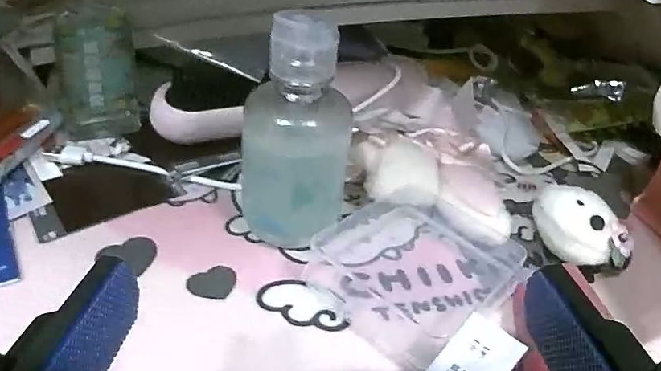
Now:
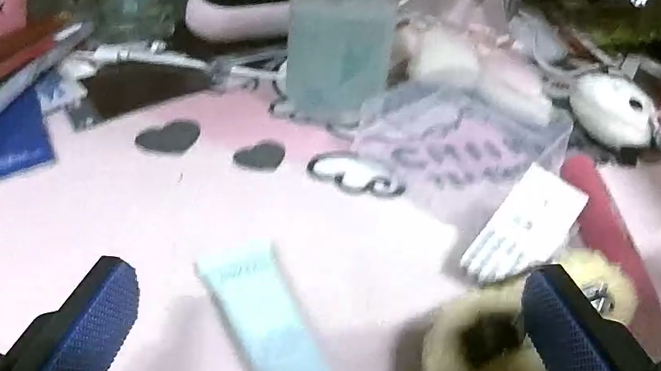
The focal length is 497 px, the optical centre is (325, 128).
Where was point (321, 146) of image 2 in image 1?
[271, 273]
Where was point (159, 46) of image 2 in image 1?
[123, 148]
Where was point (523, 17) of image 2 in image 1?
[496, 106]
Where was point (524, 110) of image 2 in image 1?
[481, 229]
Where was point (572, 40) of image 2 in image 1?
[545, 129]
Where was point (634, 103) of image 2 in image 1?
[595, 220]
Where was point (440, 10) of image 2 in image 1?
[408, 106]
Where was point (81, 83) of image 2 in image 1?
[47, 186]
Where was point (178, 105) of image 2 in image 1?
[138, 219]
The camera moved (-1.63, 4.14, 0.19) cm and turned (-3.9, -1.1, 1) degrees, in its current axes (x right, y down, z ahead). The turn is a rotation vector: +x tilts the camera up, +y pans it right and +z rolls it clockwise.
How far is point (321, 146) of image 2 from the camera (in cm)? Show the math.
Match in image 1: (271, 273)
Lens distortion: small
Without the rotation = (271, 273) rotated by (3.9, 1.1, -1) degrees = (284, 238)
Disparity in y = 238 − 146 = 92 px
Pixels from centre = 238 − 128 = 110 px
Depth = (focal length × move down − pixels from centre × move ahead) ÷ disparity = (497 × 4.14 − 110 × 0.19) ÷ 92 = (2057.58 − 20.9) ÷ 92 = 2036.68 ÷ 92 = 22.1 cm
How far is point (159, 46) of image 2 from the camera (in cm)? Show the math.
Match in image 1: (123, 148)
Lens distortion: too large to triangulate
Estimated depth ≈ 27.3 cm
